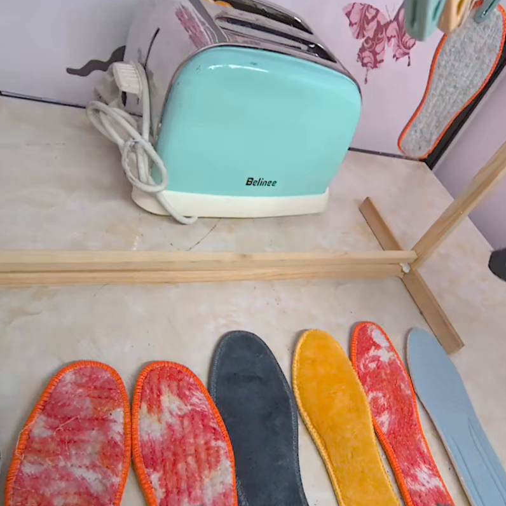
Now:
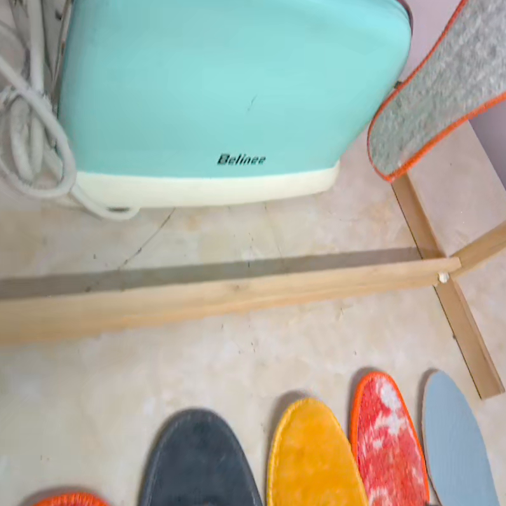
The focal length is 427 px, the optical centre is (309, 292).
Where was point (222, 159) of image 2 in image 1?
[248, 182]
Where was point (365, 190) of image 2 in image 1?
[352, 214]
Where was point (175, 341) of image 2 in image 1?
[224, 293]
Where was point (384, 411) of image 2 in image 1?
[375, 346]
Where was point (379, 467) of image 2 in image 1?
[374, 379]
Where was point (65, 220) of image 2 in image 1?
[153, 224]
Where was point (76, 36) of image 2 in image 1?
[170, 107]
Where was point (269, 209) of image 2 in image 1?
[281, 223]
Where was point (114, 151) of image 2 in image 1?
[184, 174]
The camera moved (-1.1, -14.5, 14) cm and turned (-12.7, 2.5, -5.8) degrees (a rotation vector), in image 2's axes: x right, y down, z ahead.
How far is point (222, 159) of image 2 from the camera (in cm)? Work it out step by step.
In image 1: (248, 182)
Lens distortion: small, but non-square pixels can throw off triangulation
Estimated depth ≈ 32.3 cm
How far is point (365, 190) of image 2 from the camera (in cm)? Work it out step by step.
In image 1: (352, 214)
Lens distortion: small, but non-square pixels can throw off triangulation
Estimated depth ≈ 50.4 cm
